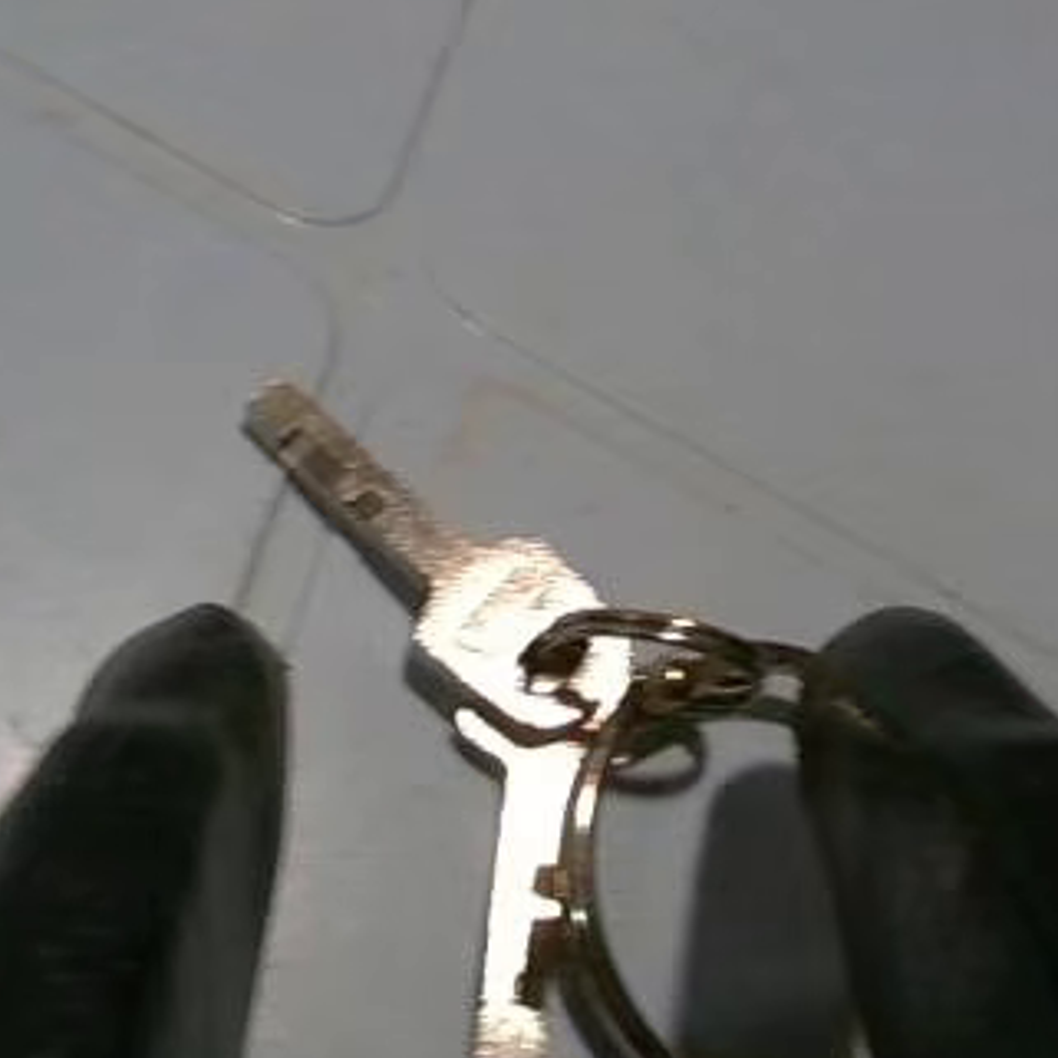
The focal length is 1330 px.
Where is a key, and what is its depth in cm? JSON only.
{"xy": [479, 594], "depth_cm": 11.3}
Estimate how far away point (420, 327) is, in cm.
12.7
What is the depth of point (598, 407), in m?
0.128
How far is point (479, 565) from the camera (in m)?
0.115
